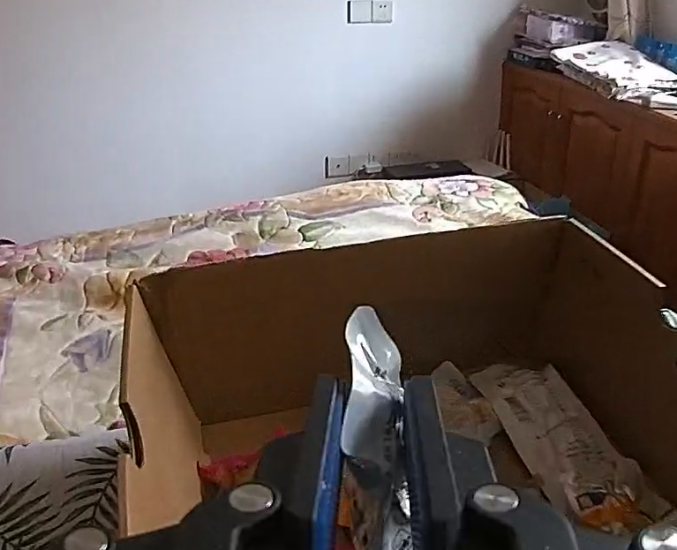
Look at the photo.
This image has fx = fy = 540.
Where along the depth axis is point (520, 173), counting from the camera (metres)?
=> around 2.095 metres
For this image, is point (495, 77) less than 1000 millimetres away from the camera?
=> no
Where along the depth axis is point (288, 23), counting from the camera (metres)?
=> around 1.755 metres
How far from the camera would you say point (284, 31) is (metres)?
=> around 1.768 metres
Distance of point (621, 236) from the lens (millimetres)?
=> around 1595 millimetres
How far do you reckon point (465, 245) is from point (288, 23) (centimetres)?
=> around 166.5 centimetres
